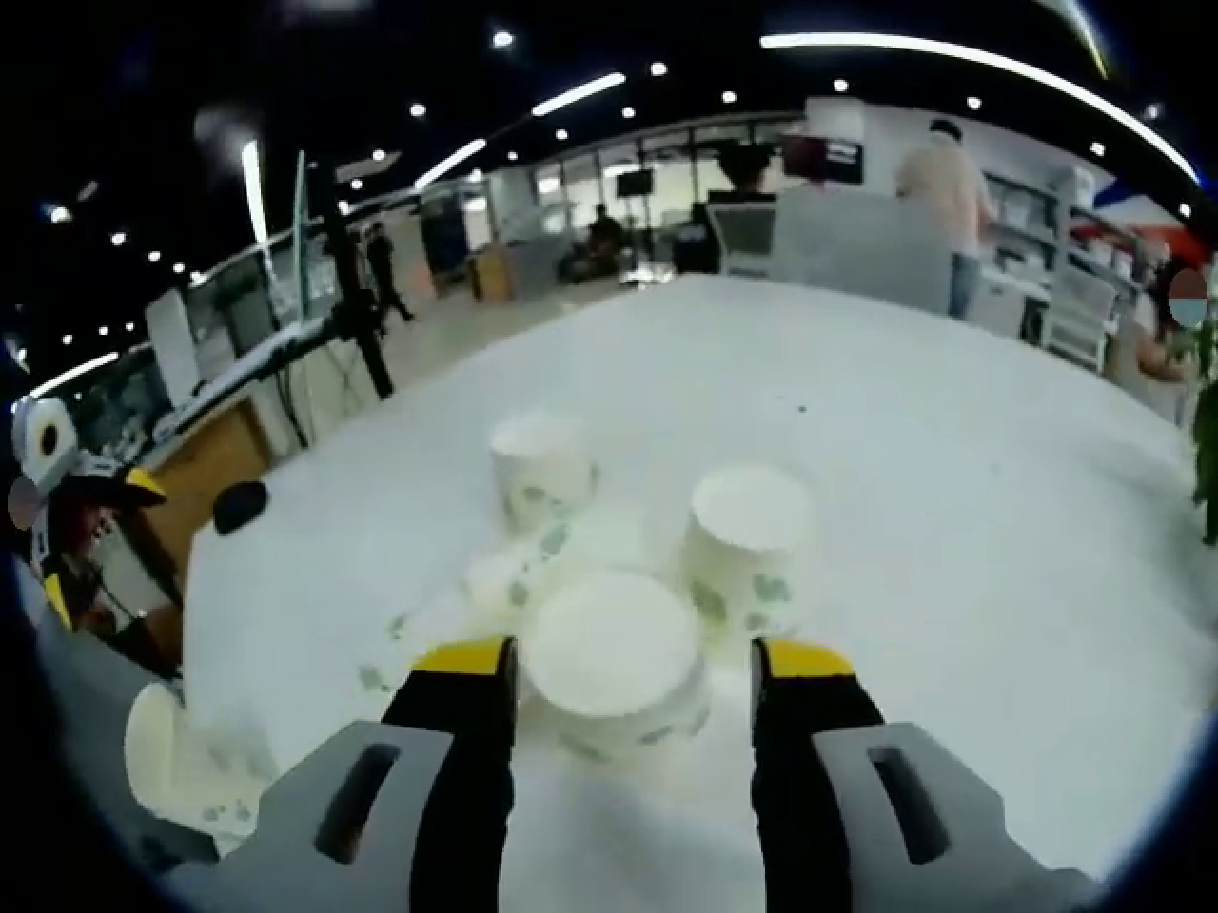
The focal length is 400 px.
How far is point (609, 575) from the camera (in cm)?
12.3
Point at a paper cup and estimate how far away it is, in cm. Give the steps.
Location: (539, 447)
Opposite edges: (498, 481), (589, 454)
Apparent size = sqrt((589 - 498)^2 + (481 - 454)^2) = 95 px
Actual size: about 4.9 cm
Depth = focal length * actual size / apparent size = 400 * 4.9 / 95 = 20.6 cm
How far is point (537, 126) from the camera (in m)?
4.042
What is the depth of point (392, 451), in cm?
38.3
